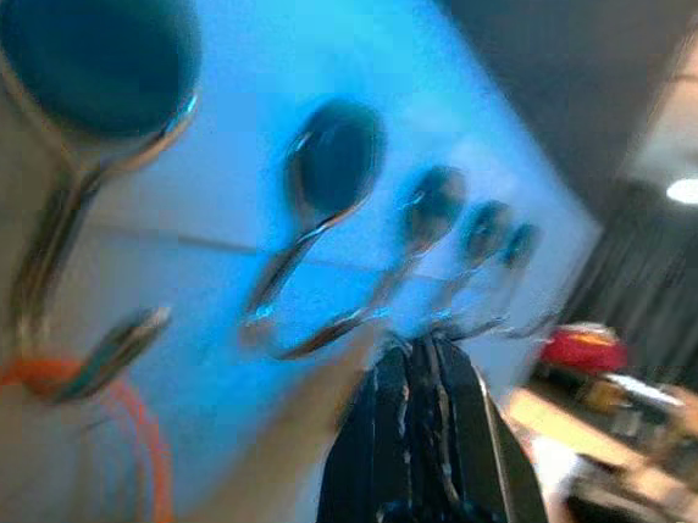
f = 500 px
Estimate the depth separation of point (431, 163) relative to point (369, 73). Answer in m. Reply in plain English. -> My estimate is 0.023 meters.
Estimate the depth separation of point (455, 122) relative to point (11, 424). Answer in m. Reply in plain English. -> My estimate is 0.042 meters.
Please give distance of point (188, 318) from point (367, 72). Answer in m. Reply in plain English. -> It's about 0.048 meters.
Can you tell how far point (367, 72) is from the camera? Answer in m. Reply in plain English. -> Its depth is about 0.082 meters.
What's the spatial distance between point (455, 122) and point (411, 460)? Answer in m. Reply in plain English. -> Straight line: 0.068 meters.
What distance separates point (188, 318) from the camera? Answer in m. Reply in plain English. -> It's about 0.073 meters away.
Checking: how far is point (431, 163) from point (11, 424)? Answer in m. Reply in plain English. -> Around 0.085 meters.
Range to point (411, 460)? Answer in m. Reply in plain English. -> That's 0.074 meters.
